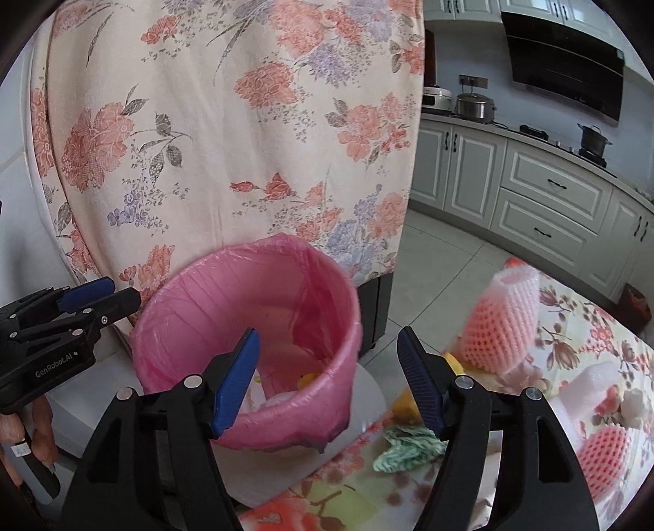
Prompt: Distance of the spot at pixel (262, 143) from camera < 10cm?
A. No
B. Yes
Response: A

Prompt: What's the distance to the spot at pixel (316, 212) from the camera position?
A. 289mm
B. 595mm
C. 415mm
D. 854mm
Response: C

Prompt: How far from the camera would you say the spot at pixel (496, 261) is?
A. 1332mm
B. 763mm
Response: A

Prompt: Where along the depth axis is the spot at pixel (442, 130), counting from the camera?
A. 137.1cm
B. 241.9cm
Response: A

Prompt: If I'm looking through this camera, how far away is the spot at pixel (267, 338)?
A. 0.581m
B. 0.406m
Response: B

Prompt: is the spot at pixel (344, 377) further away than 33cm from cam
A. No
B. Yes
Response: A

